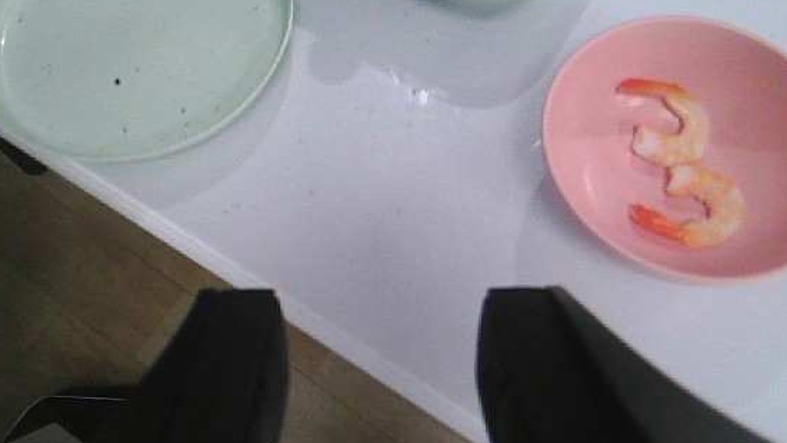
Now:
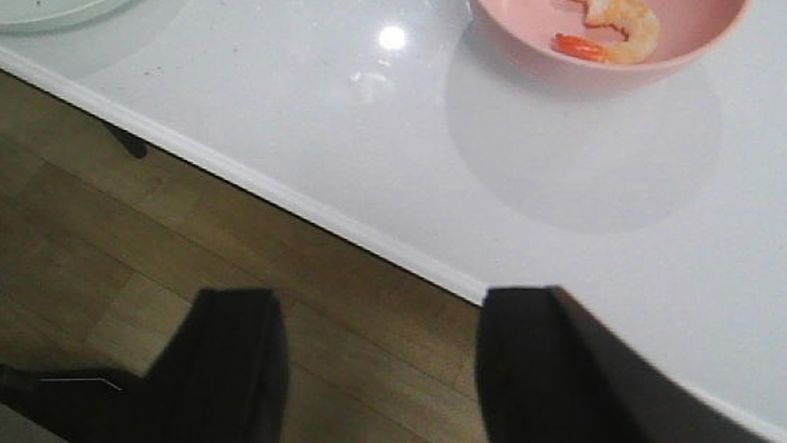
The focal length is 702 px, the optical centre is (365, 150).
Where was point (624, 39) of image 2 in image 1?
[706, 213]
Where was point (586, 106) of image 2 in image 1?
[661, 280]
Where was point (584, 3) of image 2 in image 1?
[667, 170]
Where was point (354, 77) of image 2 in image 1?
[426, 228]
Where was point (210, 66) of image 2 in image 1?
[286, 207]
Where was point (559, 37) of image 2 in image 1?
[637, 208]
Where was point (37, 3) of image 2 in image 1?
[125, 131]
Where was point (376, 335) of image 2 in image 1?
hidden
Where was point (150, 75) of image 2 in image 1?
[228, 212]
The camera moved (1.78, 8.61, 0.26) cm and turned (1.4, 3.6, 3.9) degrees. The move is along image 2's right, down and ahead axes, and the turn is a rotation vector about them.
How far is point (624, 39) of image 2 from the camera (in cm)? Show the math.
Match in image 1: (706, 213)
Lens distortion: small
Without the rotation = (706, 213) rotated by (-1.4, -3.6, -3.9) degrees = (658, 207)
Disparity in y = 207 - 39 = 168 px
Pixels from centre = 207 - 150 = 57 px
Depth = (focal length * move down - pixels from centre * move ahead) / disparity = (702 * 8.61 - 57 * 0.26) / 168 = (6044.22 - 14.82) / 168 = 6029.4 / 168 = 35.9 cm
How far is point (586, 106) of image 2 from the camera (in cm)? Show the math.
Match in image 1: (661, 280)
Lens distortion: small
Without the rotation = (661, 280) rotated by (-1.4, -3.6, -3.9) degrees = (620, 276)
Disparity in y = 276 - 106 = 170 px
Pixels from centre = 276 - 150 = 126 px
Depth = (focal length * move down - pixels from centre * move ahead) / disparity = (702 * 8.61 - 126 * 0.26) / 170 = (6044.22 - 32.76) / 170 = 6011.46 / 170 = 35.4 cm
